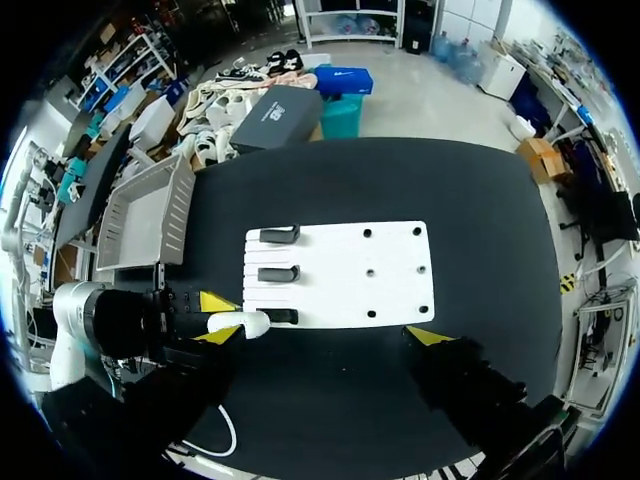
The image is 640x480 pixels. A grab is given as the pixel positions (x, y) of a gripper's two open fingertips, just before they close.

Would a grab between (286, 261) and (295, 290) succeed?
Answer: Yes

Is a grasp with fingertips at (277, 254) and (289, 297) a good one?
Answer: Yes

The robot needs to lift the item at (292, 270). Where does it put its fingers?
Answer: [[282, 262], [282, 289]]

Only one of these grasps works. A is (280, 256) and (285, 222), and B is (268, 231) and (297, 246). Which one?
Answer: A

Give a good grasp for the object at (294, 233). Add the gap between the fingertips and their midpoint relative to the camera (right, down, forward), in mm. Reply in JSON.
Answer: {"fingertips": [[283, 225], [283, 251]], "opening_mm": 42, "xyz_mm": [-64, -20, 325]}

